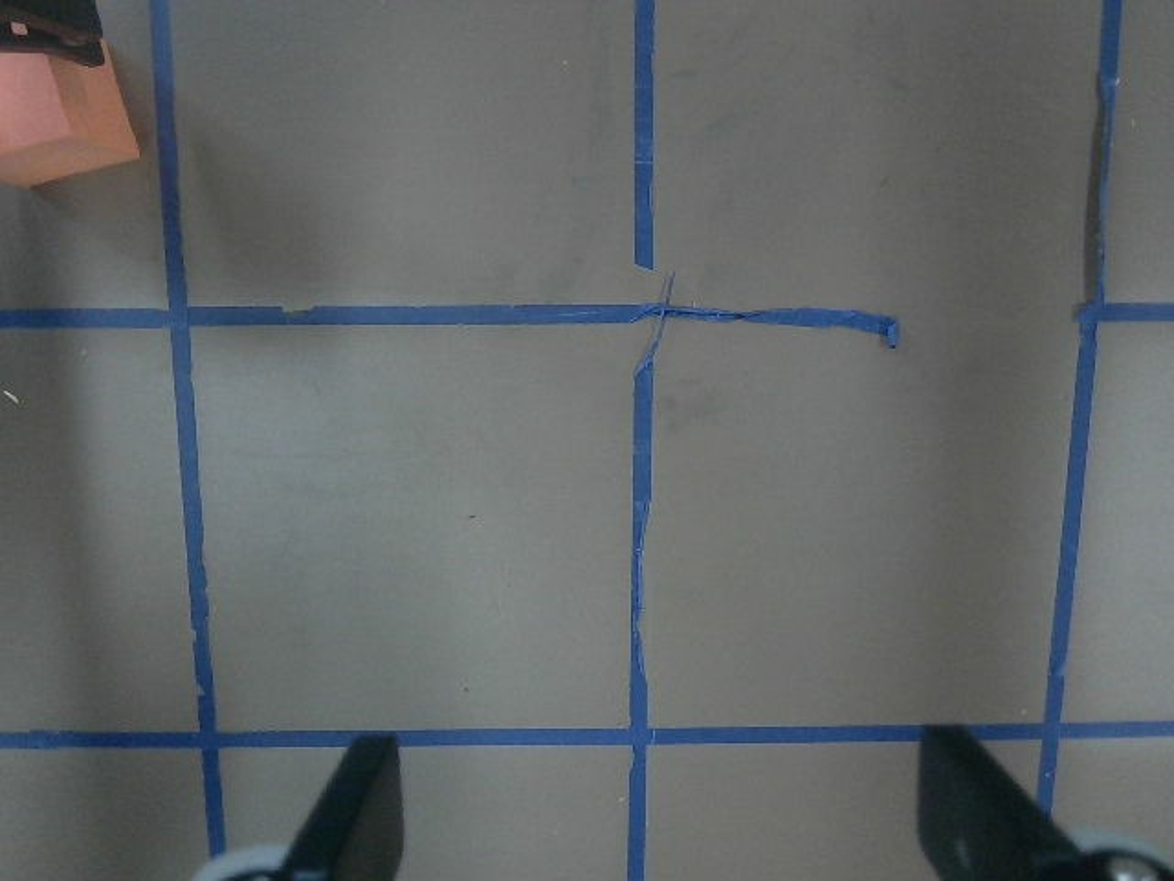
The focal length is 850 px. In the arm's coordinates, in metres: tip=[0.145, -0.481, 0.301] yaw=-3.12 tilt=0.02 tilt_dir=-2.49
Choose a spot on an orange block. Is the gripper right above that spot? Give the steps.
Orange block: at (63, 111)
Going straight down, the gripper lands at: (607, 498)
Error right in the picture: about -0.238 m
Error up in the picture: about 0.189 m
Picture right, in the arm's axes = (cos(yaw), sin(yaw)) = (cos(-3.12), sin(-3.12)) = (-1.000, -0.022)
Picture up, in the arm's axes = (-sin(yaw), cos(yaw)) = (0.022, -1.000)
Move = error right * picture right + error up * picture up = -0.238 * (-1.000, -0.022) + 0.189 * (0.022, -1.000) = (0.242, -0.184) m
New position = tip + move = (0.145, -0.481) + (0.242, -0.184) = (0.387, -0.665) m
Distance to move = sqrt(0.242^2 + (-0.184)^2) = 0.304 m
Lined up (within 0.02 m)? 0.304 >= 0.02, so no
